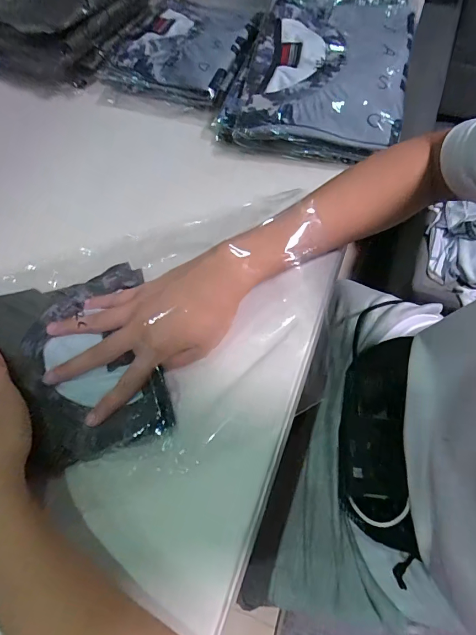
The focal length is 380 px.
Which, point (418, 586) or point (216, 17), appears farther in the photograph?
point (216, 17)

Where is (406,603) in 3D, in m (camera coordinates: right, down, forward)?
(0.192, 0.320, 0.444)

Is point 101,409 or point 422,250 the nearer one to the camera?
point 101,409

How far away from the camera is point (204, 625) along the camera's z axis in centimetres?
29.3

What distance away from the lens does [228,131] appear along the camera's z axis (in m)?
0.466

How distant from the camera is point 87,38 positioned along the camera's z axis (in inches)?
19.48

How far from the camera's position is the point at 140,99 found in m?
0.534

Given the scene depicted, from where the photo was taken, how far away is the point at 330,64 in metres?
0.449

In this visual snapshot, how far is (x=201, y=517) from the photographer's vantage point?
0.328m

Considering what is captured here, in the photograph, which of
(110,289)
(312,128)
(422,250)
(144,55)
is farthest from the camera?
(422,250)

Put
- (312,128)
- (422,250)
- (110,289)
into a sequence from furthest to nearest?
(422,250) > (312,128) > (110,289)

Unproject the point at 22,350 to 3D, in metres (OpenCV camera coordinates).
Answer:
(-0.197, 0.028, 0.357)

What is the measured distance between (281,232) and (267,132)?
170mm

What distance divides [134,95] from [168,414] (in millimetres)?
456

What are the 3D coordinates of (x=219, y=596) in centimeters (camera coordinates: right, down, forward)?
(-1.3, 20.9, 30.2)

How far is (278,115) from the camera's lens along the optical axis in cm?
43.1

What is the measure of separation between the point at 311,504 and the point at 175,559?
23.4cm

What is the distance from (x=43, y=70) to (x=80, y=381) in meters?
0.446

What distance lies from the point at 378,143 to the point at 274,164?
5.02 inches

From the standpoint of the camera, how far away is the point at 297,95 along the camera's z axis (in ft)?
1.420

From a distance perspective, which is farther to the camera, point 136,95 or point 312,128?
point 136,95

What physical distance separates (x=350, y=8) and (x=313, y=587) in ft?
2.486

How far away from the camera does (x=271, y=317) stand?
390mm
